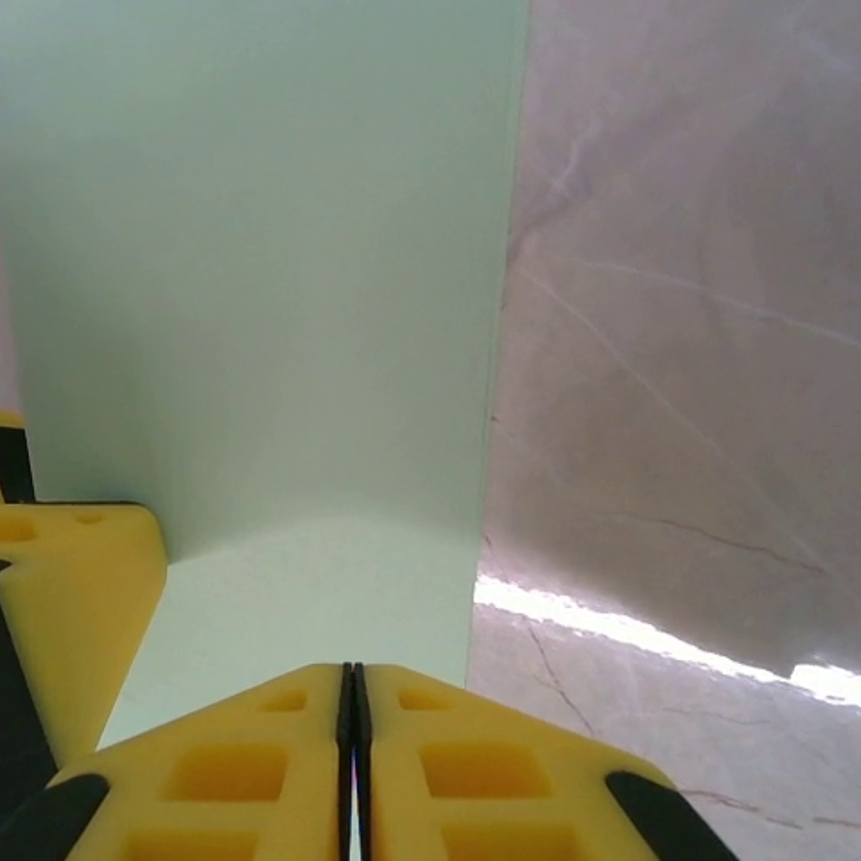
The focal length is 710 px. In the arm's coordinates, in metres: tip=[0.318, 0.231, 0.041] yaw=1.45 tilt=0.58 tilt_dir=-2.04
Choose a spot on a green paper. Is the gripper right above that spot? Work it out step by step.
Green paper: pixel (252, 196)
Going straight down, the gripper lands at: (446, 600)
Offset right in the picture: about -0.033 m
Offset up in the picture: about 0.065 m
Picture right, in the arm's axes = (cos(yaw), sin(yaw)) = (cos(1.45), sin(1.45)) = (0.121, 0.993)
Picture up, in the arm's axes = (-sin(yaw), cos(yaw)) = (-0.993, 0.121)
Move = offset right * picture right + offset up * picture up = -0.033 * (0.121, 0.993) + 0.065 * (-0.993, 0.121) = (-0.069, -0.025) m
Target = tip + move = (0.318, 0.231) + (-0.069, -0.025) = (0.249, 0.206) m
Distance to move = sqrt((-0.069)^2 + (-0.025)^2) = 0.073 m
Lined up (within 0.02 m)? 0.073 >= 0.02, so no
